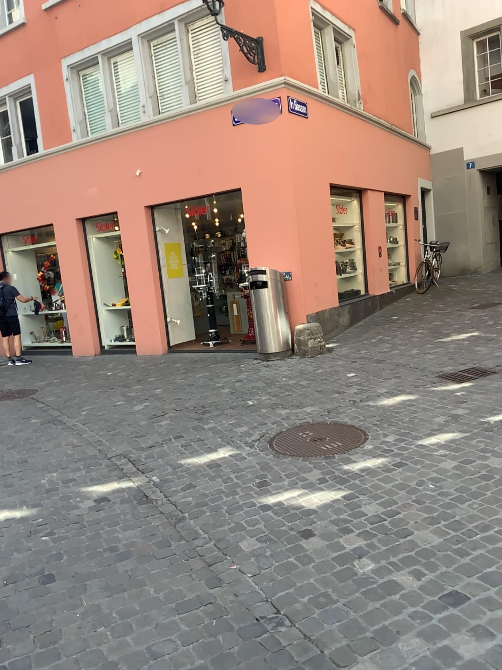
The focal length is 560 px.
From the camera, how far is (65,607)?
238 cm

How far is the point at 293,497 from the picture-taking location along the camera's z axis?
3277 millimetres

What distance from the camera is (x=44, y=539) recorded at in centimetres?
305

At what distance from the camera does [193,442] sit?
4.55m

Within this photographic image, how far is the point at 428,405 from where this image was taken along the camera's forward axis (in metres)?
4.57

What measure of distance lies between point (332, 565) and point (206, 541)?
0.70 metres

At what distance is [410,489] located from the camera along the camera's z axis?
123 inches

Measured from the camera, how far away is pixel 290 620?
7.09ft

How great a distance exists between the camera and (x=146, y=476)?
3.90m

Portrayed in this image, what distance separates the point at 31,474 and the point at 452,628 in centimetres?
322

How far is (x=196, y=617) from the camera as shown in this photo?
2.23 metres

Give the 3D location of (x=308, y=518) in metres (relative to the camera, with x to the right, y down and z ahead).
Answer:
(0.30, 0.99, 2.98)

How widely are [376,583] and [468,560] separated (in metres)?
0.41

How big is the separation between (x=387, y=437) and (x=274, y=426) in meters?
1.04

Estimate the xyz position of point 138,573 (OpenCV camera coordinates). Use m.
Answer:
(-0.53, 1.12, 2.61)

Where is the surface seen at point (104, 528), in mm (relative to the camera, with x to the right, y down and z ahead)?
(-825, 1094, 3119)
